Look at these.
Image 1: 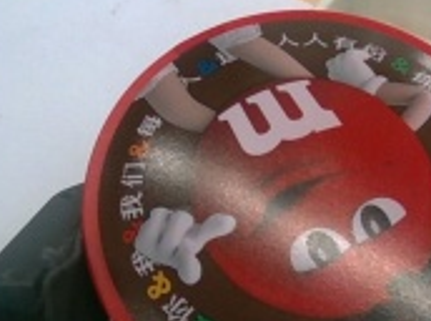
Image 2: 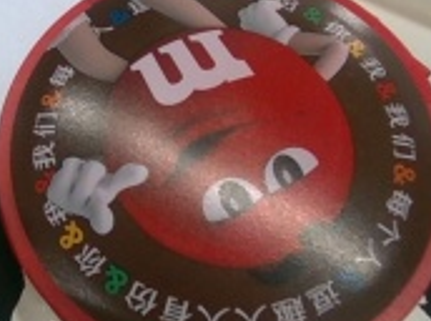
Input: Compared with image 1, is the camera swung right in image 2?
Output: yes
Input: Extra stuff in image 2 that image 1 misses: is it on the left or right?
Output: right
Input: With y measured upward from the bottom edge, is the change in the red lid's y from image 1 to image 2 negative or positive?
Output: positive
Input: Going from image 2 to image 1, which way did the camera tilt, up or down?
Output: up
